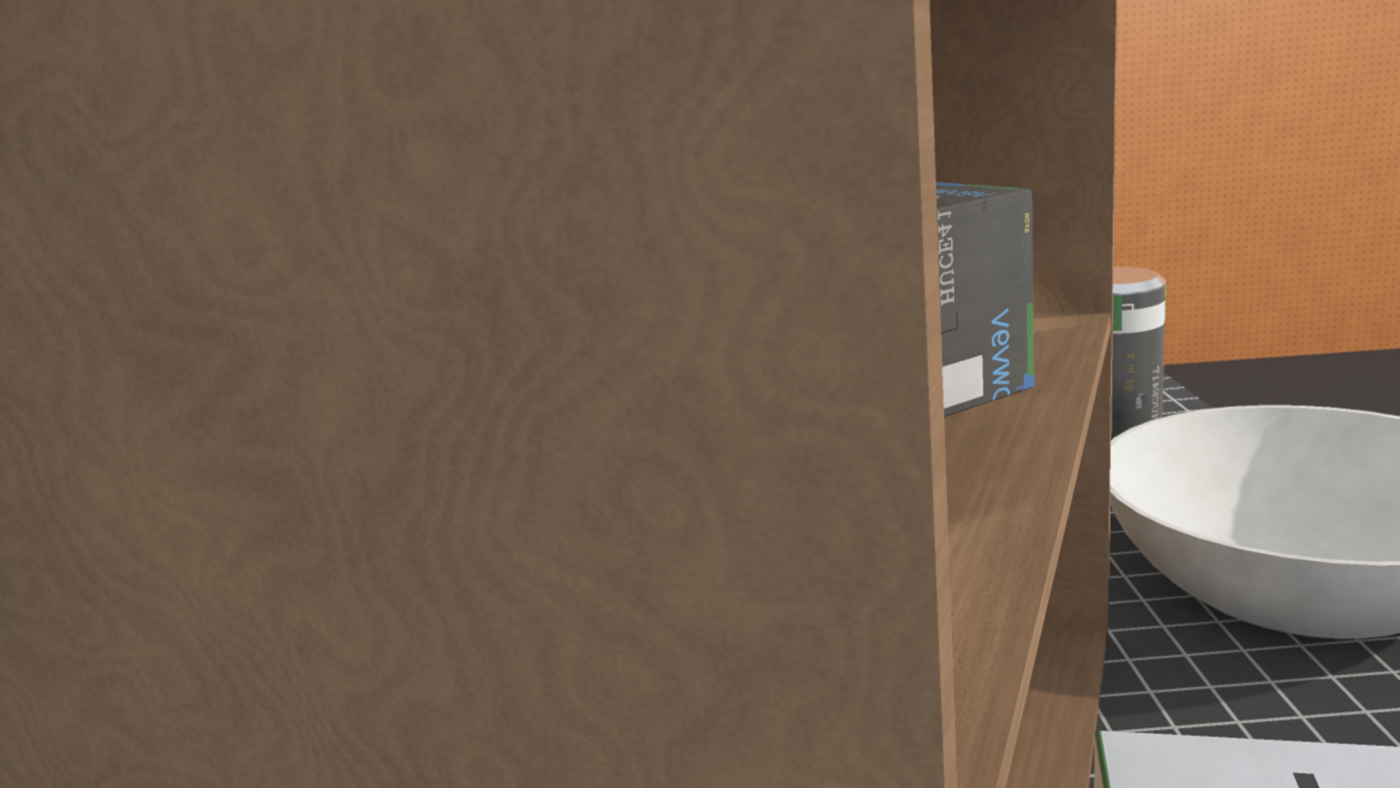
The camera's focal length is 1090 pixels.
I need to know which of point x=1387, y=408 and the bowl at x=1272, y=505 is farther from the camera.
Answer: Point x=1387, y=408.
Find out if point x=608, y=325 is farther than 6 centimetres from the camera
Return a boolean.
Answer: True
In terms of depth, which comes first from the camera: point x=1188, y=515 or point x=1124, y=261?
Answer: Point x=1188, y=515.
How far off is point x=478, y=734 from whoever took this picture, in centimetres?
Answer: Around 16.8 centimetres.
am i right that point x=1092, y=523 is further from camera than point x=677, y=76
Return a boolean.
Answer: True
